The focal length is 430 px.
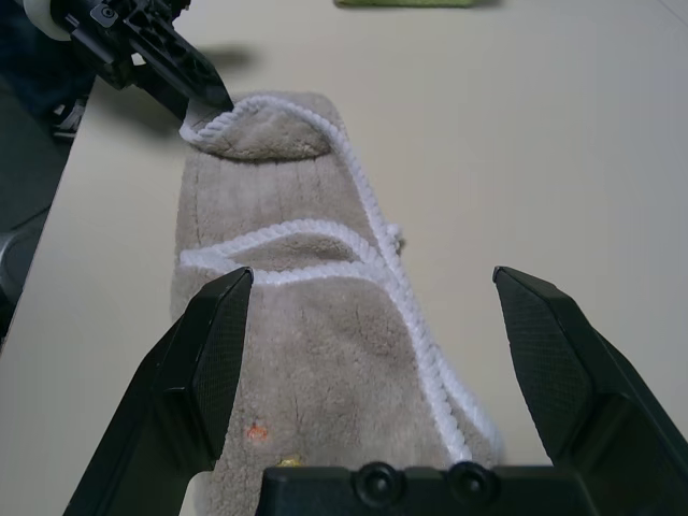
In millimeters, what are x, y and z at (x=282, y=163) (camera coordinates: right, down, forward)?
(-38, -64, 288)

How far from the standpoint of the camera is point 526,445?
19.6cm

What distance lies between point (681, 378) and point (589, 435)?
0.18m

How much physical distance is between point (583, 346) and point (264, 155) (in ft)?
0.80

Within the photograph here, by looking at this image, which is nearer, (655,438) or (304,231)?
(655,438)

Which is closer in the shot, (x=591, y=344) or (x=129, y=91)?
(x=591, y=344)

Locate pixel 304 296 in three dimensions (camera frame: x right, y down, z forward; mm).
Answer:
(-18, 21, 228)

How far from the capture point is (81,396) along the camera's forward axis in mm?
218

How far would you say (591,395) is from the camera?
0.08 metres

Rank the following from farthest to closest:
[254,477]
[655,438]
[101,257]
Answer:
[101,257], [254,477], [655,438]

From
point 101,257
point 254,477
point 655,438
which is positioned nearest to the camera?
point 655,438

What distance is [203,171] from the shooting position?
0.29 m

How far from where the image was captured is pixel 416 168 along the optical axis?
0.29 metres

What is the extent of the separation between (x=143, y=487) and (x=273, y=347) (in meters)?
0.14

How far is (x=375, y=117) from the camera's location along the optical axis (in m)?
0.32

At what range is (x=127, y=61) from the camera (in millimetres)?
294

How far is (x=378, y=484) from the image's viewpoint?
0.06 metres

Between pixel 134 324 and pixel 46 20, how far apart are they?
0.22 meters

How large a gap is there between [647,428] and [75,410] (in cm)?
24.1

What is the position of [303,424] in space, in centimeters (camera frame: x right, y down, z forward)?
(-1.6, 7.6, 19.4)

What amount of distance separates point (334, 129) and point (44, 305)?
20.9 cm

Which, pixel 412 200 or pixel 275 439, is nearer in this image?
pixel 275 439

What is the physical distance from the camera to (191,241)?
10.00 inches
